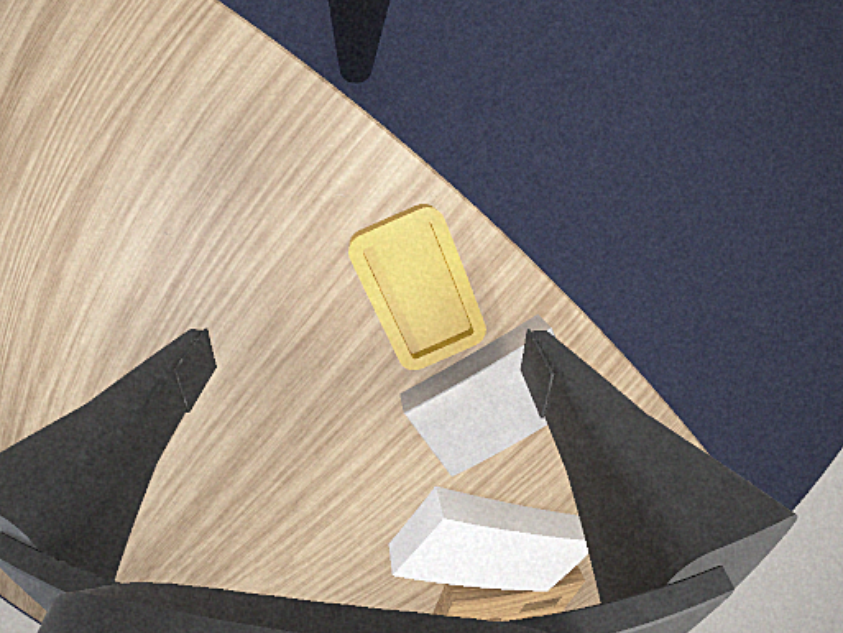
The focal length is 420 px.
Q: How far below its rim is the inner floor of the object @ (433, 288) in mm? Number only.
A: 8
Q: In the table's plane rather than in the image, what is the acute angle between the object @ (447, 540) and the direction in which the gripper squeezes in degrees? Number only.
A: 27
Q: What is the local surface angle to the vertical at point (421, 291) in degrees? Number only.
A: 90
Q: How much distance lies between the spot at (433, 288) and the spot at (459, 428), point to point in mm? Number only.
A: 95
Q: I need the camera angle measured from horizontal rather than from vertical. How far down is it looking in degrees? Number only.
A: 66
